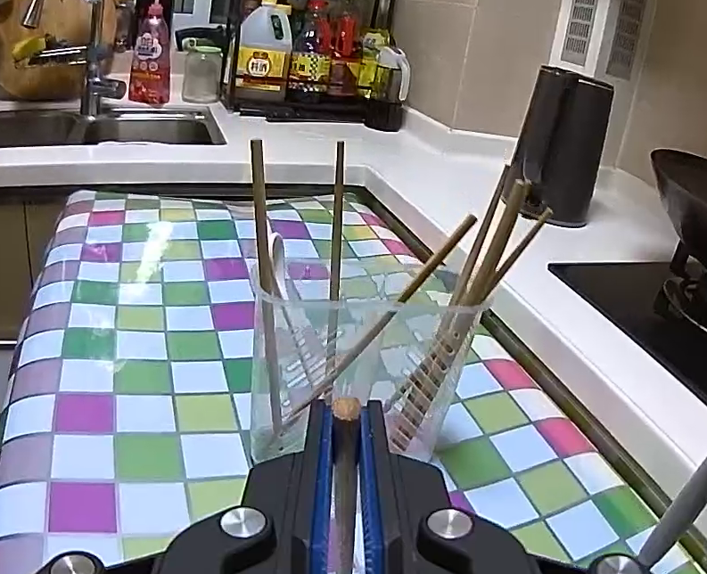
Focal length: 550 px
- What's the camera depth reading for the checkered table seen at (134,376) (centimetres)? Digits only.
= 44.8
- Tell me which of the surface at (380,2) and the surface at (326,191) is more distant from the lens.
= surface at (380,2)
- Need the closer of the surface at (527,503) and the surface at (466,565) to the camera.
= surface at (466,565)
- How far away from the viewer does the surface at (348,156) sit (centimetres)? Digits only.
= 99.9
